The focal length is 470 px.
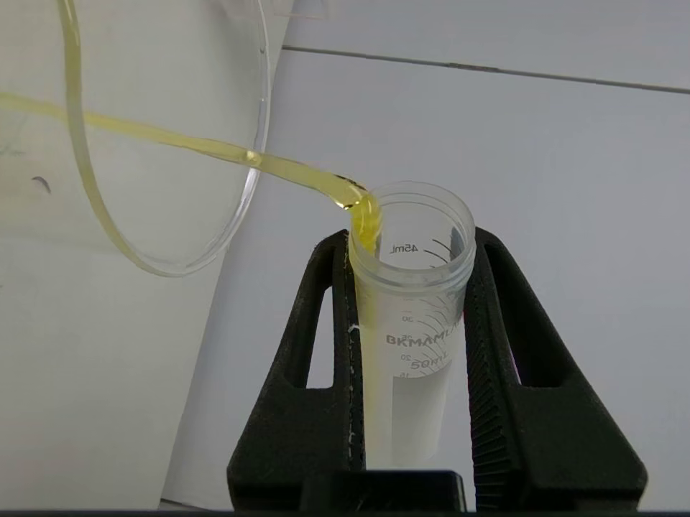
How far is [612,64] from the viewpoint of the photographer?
38.9 cm

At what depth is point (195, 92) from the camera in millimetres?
301

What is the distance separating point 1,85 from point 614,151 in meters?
0.398

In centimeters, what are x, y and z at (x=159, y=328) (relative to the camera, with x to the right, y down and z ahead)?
(-11.7, 4.5, 30.3)

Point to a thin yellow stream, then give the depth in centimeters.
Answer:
(193, 146), 31.0 centimeters

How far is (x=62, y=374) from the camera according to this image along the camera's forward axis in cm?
22.5

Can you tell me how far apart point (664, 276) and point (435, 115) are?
22.4cm

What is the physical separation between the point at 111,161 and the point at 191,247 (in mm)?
99

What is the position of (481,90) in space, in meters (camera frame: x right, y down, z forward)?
(0.119, -0.146, 0.401)

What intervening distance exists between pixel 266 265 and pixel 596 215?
270 mm

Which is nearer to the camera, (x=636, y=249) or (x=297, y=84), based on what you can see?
(x=636, y=249)

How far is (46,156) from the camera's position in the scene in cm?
19.8

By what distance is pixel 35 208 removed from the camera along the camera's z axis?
196 mm

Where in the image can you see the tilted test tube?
(409, 301)

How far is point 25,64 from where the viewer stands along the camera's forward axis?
182 millimetres

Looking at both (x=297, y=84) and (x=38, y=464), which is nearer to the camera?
(x=38, y=464)

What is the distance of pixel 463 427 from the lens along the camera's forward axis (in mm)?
343

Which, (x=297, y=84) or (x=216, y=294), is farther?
(x=297, y=84)

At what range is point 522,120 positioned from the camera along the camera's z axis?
0.390 meters
